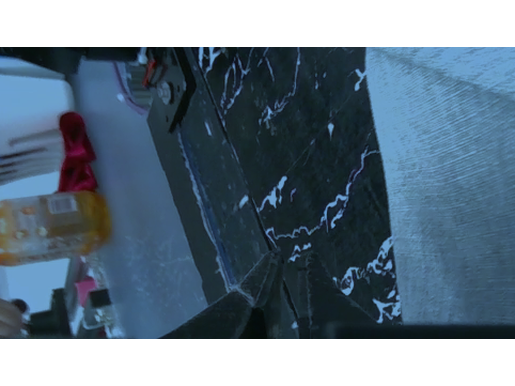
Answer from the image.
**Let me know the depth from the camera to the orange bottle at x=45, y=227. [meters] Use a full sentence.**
The orange bottle at x=45, y=227 appears at a camera distance of 0.652 meters.

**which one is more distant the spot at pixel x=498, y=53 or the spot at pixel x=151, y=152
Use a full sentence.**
As for the spot at pixel x=498, y=53 and the spot at pixel x=151, y=152, the farther away is the spot at pixel x=151, y=152.

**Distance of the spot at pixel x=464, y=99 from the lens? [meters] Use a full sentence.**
The distance between the lens and the spot at pixel x=464, y=99 is 0.144 meters.

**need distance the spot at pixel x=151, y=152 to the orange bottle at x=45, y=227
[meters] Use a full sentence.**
The straight-line distance between the spot at pixel x=151, y=152 and the orange bottle at x=45, y=227 is 0.251 meters.

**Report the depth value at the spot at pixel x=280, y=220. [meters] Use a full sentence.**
The camera sees the spot at pixel x=280, y=220 at a depth of 0.297 meters.

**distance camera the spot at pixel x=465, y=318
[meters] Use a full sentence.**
The camera is separated from the spot at pixel x=465, y=318 by 0.150 meters.

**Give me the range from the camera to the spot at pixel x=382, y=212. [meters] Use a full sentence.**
Measured from the camera, the spot at pixel x=382, y=212 is 0.218 meters away.

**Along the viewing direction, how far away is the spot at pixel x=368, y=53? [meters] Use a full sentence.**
From the viewpoint of this photo, the spot at pixel x=368, y=53 is 0.190 meters away.

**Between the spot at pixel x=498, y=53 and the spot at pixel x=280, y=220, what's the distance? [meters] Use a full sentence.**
The distance of the spot at pixel x=498, y=53 from the spot at pixel x=280, y=220 is about 0.198 meters.

